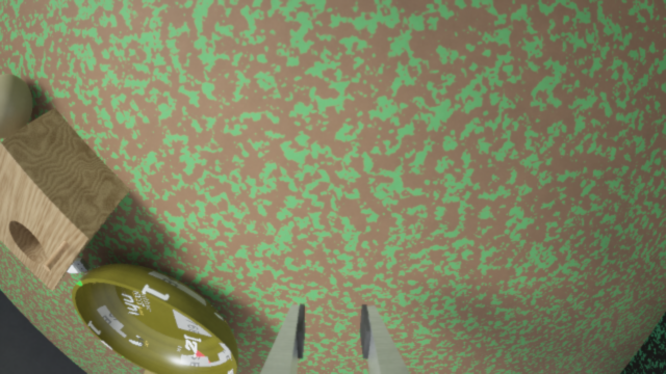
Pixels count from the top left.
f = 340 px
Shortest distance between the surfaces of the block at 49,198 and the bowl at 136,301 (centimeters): 1
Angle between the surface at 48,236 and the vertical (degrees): 90
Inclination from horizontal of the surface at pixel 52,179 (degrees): 90
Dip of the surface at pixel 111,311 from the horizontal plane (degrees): 44
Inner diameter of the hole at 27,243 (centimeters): 4
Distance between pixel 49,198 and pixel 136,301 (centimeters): 14
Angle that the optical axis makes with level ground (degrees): 57
